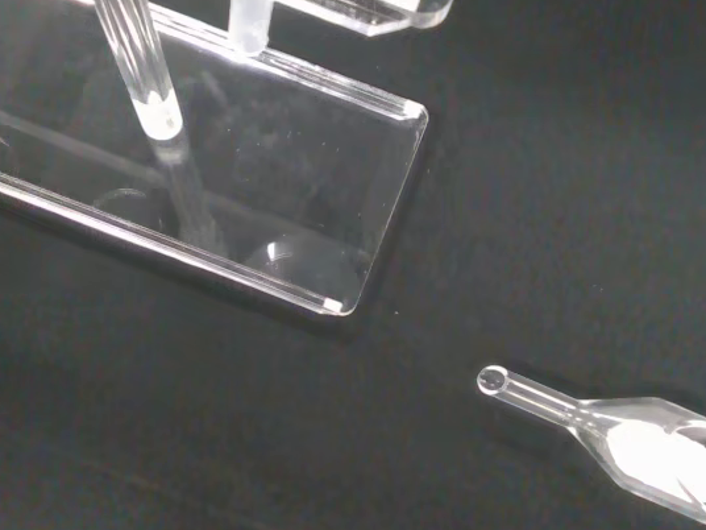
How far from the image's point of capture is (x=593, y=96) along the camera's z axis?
13.59 inches

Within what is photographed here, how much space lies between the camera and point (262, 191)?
321 mm

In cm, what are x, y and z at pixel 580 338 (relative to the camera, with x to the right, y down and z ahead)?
(8.8, 2.9, 31.6)

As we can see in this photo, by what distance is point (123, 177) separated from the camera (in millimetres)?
319

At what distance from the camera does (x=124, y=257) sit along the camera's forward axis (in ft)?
1.02

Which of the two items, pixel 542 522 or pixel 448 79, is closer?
pixel 542 522

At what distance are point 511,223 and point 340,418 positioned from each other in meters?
0.10

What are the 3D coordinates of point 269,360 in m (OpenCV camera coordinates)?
(-0.032, 0.037, 0.305)

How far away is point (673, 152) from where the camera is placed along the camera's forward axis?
341 millimetres

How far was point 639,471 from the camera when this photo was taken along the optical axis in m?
0.30

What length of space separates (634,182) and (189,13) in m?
0.20

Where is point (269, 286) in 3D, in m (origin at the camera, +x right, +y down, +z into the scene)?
(-0.033, 0.008, 0.312)

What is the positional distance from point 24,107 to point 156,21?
64mm

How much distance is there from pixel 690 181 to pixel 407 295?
0.13 m

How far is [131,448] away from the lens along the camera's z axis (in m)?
0.29

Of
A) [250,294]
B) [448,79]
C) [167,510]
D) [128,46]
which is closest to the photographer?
[128,46]

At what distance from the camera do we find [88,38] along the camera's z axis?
1.098 feet

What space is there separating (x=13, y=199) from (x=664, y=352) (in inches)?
10.26

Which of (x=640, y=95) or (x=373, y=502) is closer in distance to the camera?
(x=373, y=502)

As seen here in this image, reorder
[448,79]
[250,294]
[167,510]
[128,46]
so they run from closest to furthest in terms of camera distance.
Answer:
[128,46], [167,510], [250,294], [448,79]

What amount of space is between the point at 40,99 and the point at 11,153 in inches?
1.00

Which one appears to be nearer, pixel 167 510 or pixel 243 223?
pixel 167 510

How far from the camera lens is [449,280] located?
0.32 metres
